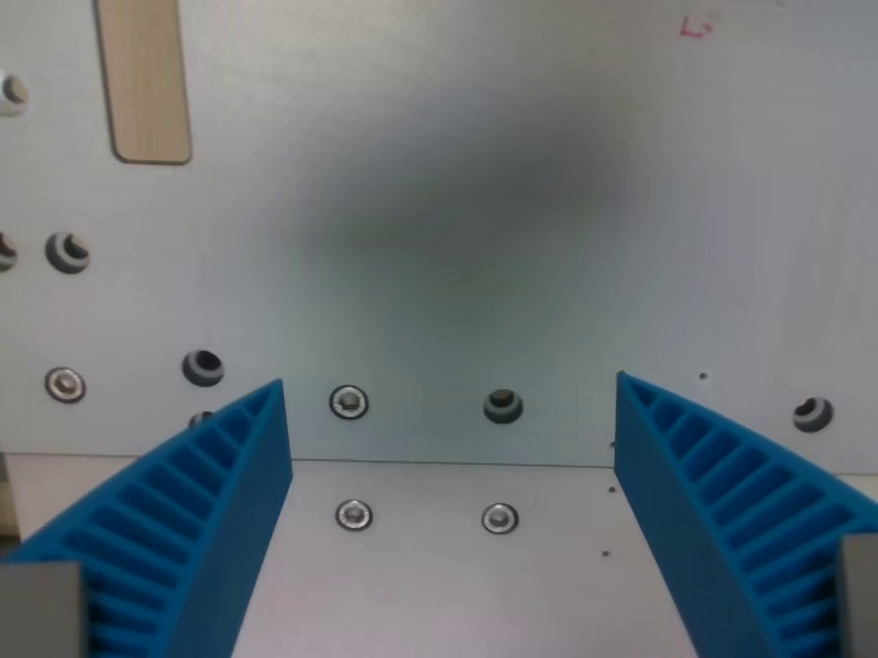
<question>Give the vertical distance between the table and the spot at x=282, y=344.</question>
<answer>0.0 cm</answer>
